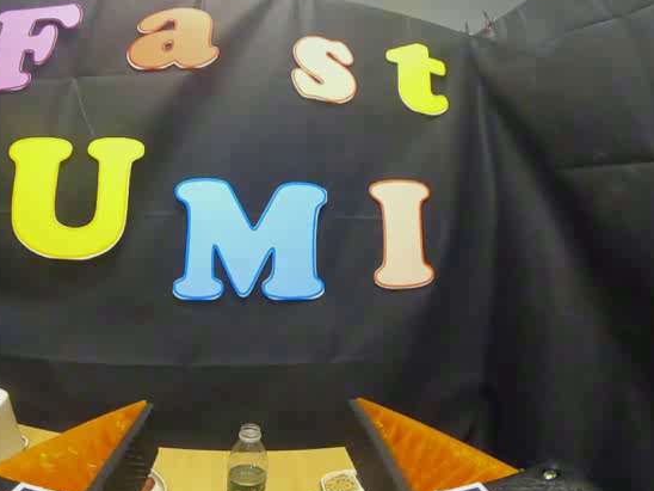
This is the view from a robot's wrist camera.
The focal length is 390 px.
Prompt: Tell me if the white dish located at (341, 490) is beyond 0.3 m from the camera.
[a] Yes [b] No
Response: [a] Yes

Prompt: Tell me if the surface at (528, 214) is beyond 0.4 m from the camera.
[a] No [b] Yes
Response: [b] Yes

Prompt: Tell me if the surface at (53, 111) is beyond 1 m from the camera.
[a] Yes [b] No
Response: [b] No

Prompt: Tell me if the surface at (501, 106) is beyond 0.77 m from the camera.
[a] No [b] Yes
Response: [b] Yes

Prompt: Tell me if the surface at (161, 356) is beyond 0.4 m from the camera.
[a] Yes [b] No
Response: [a] Yes

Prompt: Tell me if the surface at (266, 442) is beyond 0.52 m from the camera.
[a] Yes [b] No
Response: [a] Yes

